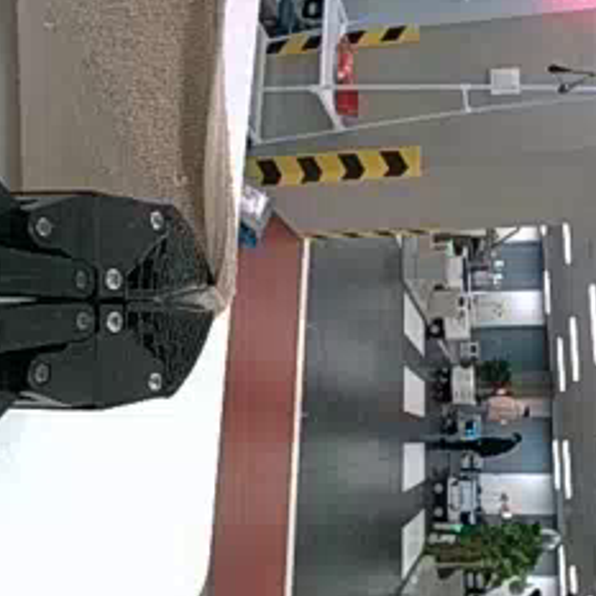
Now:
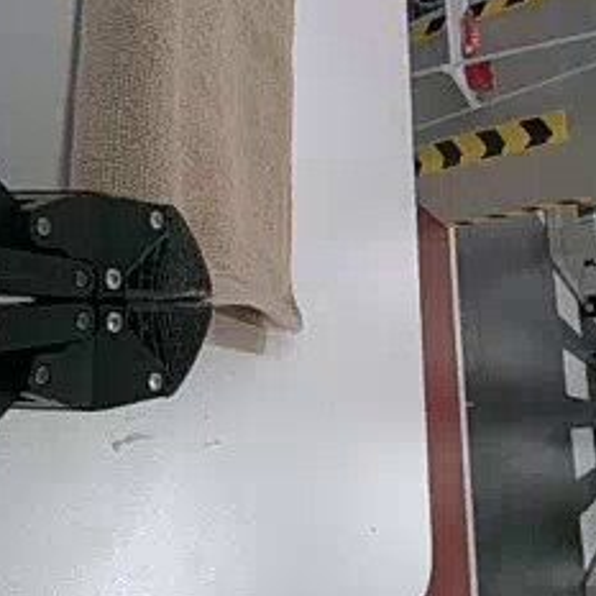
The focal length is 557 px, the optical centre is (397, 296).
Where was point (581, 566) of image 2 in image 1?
[399, 575]
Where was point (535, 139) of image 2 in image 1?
[392, 170]
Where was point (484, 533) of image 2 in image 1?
[305, 543]
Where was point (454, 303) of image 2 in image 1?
[300, 314]
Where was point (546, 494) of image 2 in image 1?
[372, 506]
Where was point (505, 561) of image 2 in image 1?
[323, 570]
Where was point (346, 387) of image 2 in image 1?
[130, 411]
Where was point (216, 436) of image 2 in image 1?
out of view
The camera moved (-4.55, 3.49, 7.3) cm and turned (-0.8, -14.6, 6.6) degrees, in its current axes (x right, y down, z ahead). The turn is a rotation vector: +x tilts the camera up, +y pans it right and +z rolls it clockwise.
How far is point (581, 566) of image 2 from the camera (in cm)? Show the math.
In image 1: (399, 575)
Lens distortion: small
Without the rotation = (399, 575) rotated by (0.8, 14.6, -6.6) degrees = (577, 566)
Disparity in x = 577 − 581 = -4 px, too small to triangulate
Depth ≈ 574.1 cm
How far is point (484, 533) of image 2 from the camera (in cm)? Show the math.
In image 1: (305, 543)
Lens distortion: small
Without the rotation = (305, 543) rotated by (0.8, 14.6, -6.6) degrees = (476, 534)
Disparity in x = 476 − 484 = -8 px, too small to triangulate
Depth ≈ 319.5 cm
